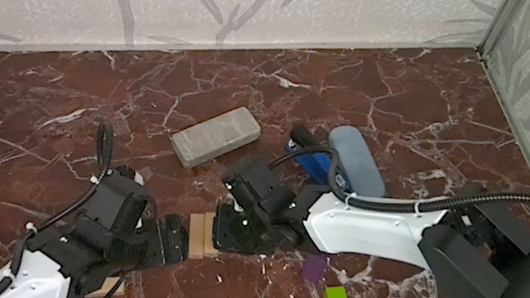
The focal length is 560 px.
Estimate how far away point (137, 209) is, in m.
0.689
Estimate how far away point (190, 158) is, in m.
1.022
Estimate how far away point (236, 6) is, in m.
1.206
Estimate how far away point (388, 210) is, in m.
0.599
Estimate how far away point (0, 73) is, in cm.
120.4
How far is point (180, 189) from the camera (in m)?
1.023
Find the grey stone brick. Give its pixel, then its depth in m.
(196, 145), 1.039 m
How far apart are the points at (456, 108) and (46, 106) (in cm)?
83.8
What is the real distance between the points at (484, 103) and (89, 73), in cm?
83.1
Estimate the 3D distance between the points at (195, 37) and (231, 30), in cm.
8.4
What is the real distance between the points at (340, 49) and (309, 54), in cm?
7.1
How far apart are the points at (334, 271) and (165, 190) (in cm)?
32.2
